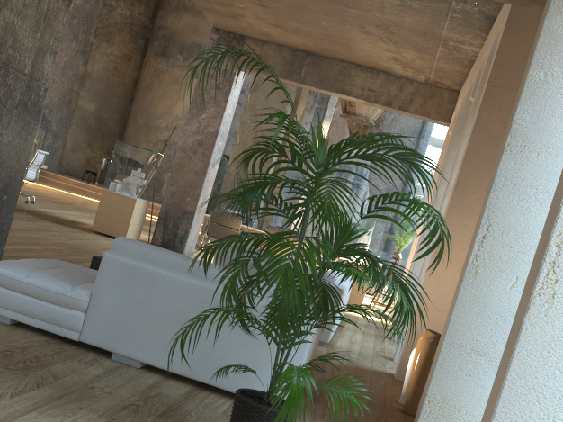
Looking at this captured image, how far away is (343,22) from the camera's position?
10.9 meters

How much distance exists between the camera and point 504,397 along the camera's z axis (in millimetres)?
2324

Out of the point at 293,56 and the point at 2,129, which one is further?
the point at 293,56

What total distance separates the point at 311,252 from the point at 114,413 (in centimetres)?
127

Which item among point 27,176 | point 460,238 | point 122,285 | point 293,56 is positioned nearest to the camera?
point 122,285

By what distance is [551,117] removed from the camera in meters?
4.23

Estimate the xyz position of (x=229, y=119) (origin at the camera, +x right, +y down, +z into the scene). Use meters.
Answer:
(-0.92, -1.60, 14.03)

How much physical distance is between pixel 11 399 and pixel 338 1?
761 centimetres

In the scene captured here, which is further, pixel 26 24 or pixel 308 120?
pixel 308 120

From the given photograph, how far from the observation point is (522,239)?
4217 millimetres

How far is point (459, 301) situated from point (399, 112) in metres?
9.41

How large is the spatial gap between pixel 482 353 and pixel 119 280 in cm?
213

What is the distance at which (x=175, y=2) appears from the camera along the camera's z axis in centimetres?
2812

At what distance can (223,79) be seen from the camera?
44.5 ft

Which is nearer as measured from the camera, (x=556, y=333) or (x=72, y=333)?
(x=556, y=333)

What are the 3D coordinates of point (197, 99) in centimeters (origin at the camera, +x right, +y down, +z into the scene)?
(-144, -189, 1359)

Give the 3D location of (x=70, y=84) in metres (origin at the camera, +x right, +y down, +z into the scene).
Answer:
(-7.27, -4.35, 27.34)

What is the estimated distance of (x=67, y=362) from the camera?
4.34m

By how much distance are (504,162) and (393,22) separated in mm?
6299

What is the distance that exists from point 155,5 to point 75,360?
87.2 feet

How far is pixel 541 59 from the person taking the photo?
4.25 metres

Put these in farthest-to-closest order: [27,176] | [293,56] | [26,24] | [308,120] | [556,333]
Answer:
[308,120] → [27,176] → [293,56] → [26,24] → [556,333]

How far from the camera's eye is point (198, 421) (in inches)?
156
